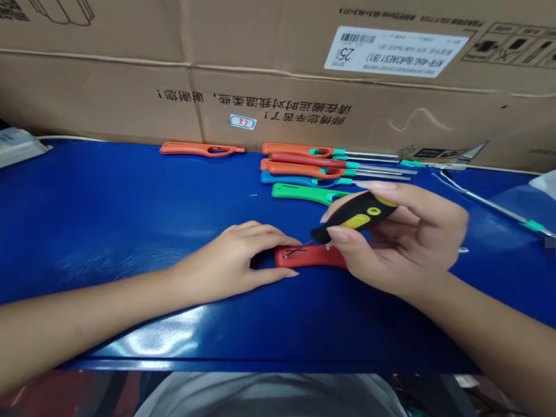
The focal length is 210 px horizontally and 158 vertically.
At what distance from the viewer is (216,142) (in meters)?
0.377

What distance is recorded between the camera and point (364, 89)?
283 mm

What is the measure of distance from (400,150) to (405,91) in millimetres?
158

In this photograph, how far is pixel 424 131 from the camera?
0.370 meters

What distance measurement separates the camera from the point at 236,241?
208 mm

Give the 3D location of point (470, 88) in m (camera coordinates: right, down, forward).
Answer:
(0.248, -0.207, 0.288)

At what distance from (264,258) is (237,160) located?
24.0 centimetres

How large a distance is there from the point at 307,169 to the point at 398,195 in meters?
0.244

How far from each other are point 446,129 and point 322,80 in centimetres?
24.3

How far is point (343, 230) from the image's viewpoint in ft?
0.454

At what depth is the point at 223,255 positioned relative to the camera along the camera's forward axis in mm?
199

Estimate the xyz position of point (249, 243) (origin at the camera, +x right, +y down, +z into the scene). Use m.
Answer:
(-0.029, 0.045, 0.208)

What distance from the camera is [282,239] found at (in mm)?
236

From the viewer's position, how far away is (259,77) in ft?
0.844

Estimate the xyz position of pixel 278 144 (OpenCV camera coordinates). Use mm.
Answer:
(1, -154, 372)

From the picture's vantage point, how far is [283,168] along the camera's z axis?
329 millimetres
